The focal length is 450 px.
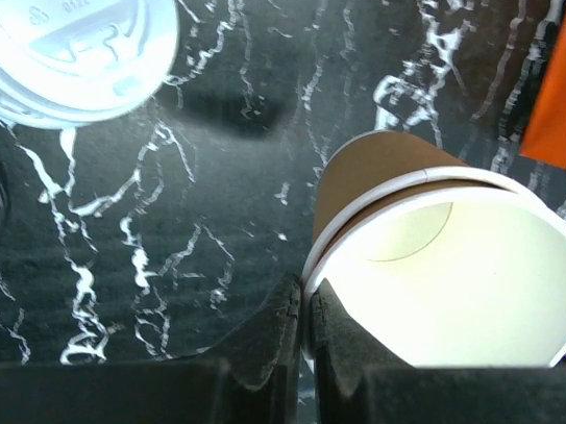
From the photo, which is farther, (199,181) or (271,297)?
(199,181)

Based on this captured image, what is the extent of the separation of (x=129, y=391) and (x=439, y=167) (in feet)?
0.360

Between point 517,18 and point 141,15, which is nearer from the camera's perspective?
point 141,15

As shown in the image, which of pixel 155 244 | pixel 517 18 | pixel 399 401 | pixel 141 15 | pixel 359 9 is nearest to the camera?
pixel 399 401

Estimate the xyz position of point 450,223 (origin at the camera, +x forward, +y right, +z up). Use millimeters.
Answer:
(181, 69, -5)

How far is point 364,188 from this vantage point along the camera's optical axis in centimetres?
13.1

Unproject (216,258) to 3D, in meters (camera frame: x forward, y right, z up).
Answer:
(0.311, -0.045, -0.032)

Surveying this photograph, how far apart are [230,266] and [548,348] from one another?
8.61 inches

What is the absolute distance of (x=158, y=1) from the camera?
0.671 ft

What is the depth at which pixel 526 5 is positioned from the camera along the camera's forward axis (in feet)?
1.028

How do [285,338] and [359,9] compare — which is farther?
[359,9]

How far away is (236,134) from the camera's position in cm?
27.4

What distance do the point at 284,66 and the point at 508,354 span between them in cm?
19.4

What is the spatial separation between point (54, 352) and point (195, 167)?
0.501ft

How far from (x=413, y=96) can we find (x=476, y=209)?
167mm

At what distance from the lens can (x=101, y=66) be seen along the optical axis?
0.199 m

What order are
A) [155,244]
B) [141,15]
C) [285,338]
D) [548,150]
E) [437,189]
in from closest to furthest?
[285,338]
[437,189]
[141,15]
[155,244]
[548,150]

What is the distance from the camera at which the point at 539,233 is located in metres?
0.132

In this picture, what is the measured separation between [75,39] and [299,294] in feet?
0.485

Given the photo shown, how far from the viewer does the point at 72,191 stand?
0.252 meters

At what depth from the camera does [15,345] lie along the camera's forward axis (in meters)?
0.282

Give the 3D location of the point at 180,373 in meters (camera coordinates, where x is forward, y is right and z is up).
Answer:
(0.033, -0.007, -0.012)

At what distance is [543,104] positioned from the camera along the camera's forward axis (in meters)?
0.347
